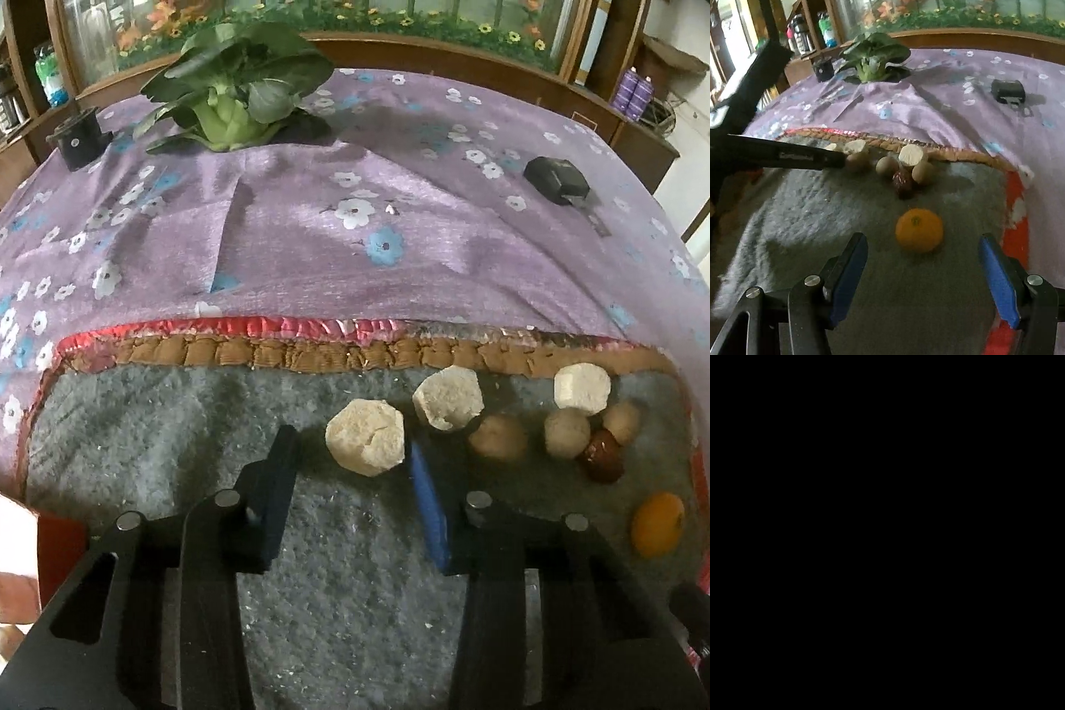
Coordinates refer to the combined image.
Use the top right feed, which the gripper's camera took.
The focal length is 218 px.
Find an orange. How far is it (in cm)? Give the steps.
Pixel: (919, 229)
Endpoints: (894, 231), (943, 231)
Span in pixels = 943 − 894 = 49 px
Actual span ≈ 3.4 cm
Depth = focal length × actual span ÷ span in pixels = 218 × 3.4 ÷ 49 = 15.1 cm
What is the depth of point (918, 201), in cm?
19.0
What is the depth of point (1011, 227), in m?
0.154
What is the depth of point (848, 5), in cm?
108.2
